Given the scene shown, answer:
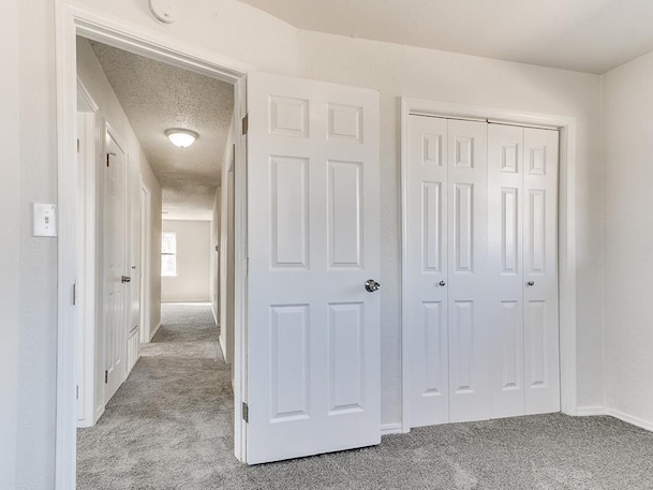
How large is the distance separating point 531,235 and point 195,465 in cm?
251

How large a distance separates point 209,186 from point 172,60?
4978 mm

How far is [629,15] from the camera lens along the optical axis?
6.80ft

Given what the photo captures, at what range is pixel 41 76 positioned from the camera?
140cm

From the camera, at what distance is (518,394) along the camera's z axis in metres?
2.61

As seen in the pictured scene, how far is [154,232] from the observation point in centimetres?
587

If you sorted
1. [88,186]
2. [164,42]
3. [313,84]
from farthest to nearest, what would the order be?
1. [88,186]
2. [313,84]
3. [164,42]

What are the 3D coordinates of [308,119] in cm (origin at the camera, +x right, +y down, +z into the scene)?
(-10, -68, 205)

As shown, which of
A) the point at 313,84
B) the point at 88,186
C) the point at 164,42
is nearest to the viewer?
the point at 164,42

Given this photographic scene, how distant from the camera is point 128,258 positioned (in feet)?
12.0

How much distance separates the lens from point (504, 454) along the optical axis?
2.09 m

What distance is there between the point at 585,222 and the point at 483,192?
846 mm

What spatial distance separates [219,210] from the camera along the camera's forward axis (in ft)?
19.6

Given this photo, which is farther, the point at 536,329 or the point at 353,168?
the point at 536,329

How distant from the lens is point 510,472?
1921 mm

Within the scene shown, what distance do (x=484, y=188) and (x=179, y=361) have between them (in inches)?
135

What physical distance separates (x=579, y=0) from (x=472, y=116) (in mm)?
769

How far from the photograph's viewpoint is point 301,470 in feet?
6.26

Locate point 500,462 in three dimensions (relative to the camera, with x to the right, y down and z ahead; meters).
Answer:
(0.91, 1.13, 2.01)

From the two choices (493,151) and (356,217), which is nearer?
(356,217)

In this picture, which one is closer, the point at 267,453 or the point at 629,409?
the point at 267,453

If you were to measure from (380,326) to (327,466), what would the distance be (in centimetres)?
78

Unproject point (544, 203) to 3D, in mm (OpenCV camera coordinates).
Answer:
(1532, -296, 2689)
